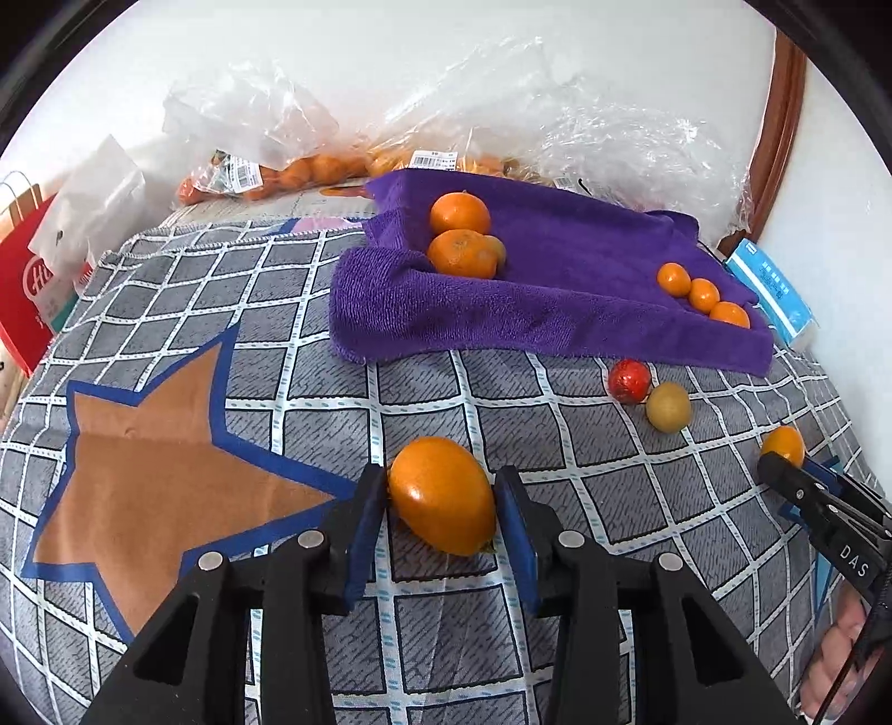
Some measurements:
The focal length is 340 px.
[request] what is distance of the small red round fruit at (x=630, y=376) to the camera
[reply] about 15.5 cm
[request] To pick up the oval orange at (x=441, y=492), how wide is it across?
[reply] about 4.1 cm
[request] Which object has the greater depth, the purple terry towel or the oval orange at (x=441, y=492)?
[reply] the purple terry towel
